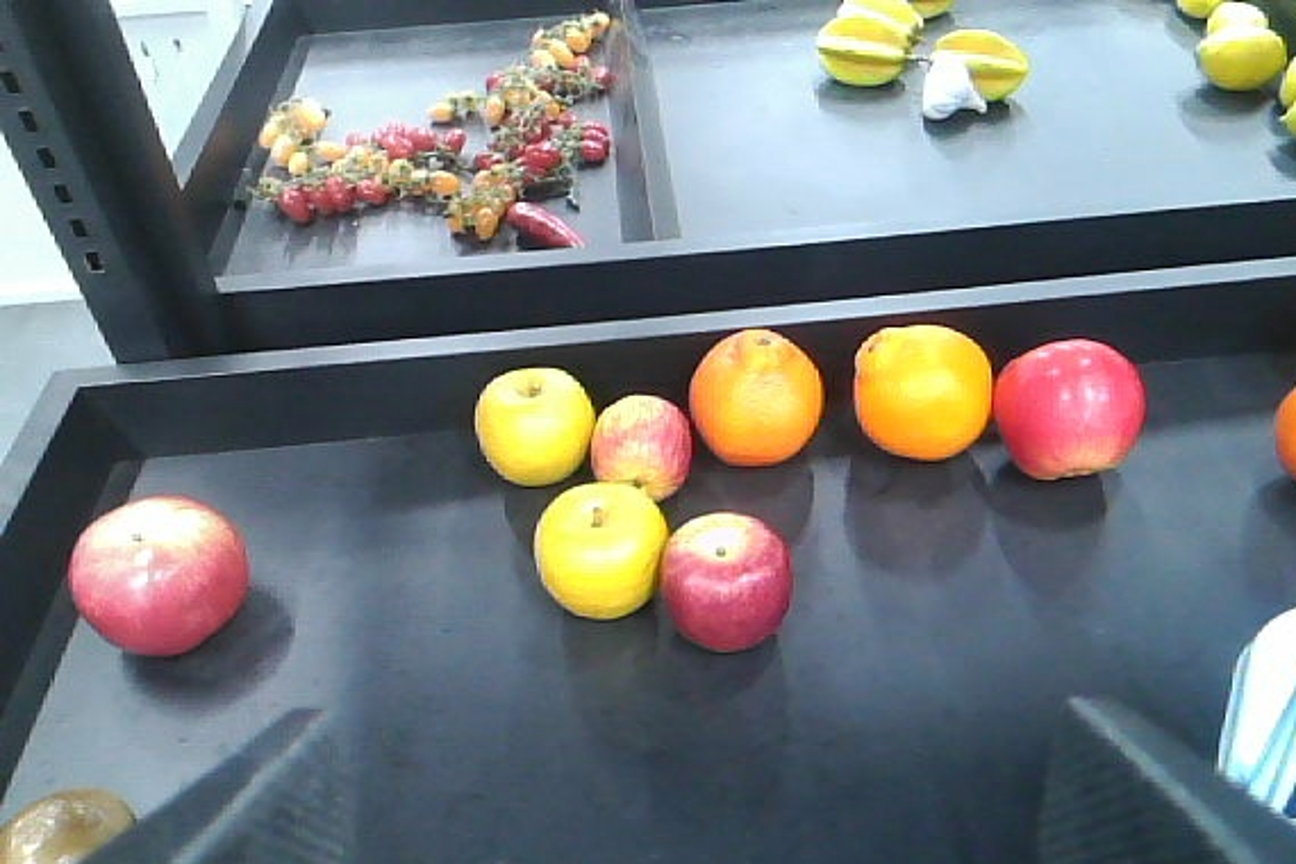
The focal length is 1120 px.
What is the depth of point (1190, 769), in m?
0.101
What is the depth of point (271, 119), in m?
1.131
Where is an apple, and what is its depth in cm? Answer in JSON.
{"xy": [160, 567], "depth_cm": 63.0}
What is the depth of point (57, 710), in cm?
64.8
